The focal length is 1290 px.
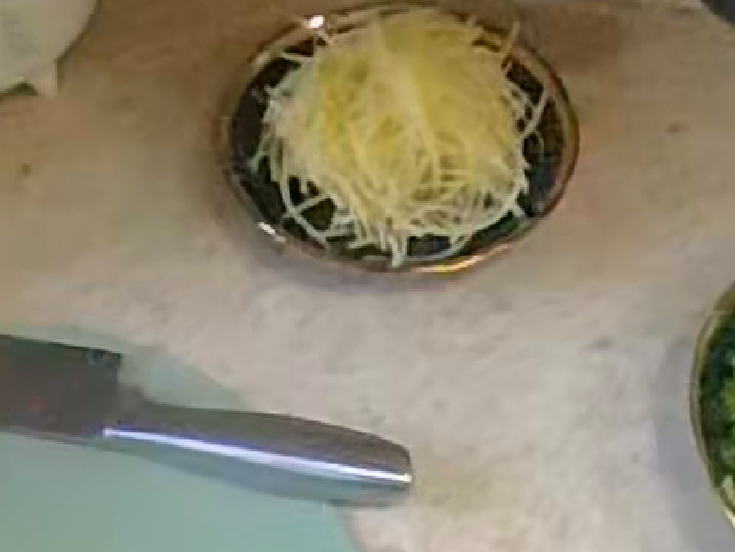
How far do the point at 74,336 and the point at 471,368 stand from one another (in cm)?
17.3

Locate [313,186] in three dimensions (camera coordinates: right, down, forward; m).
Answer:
(-0.025, -0.041, 0.604)

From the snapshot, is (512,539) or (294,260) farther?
(294,260)

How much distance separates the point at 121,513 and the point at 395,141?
0.683ft

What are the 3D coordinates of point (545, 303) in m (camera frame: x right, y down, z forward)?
(0.082, 0.013, 0.594)

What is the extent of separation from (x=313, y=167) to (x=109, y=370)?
133mm

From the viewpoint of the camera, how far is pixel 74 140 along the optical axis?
2.099ft

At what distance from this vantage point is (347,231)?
0.594m

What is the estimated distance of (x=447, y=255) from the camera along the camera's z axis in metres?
0.605

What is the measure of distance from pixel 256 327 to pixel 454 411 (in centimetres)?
9.6

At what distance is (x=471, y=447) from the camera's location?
55.3 cm

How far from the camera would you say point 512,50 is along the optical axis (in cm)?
65.5

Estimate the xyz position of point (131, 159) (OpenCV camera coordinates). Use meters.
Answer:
(-0.114, -0.057, 0.635)

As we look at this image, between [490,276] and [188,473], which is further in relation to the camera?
[490,276]

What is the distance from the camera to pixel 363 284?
1.973 ft

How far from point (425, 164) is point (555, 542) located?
0.186 meters

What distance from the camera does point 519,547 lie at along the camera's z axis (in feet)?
1.716

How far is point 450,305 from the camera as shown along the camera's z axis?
0.596 m

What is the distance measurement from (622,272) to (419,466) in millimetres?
141

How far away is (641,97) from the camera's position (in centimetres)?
63.8
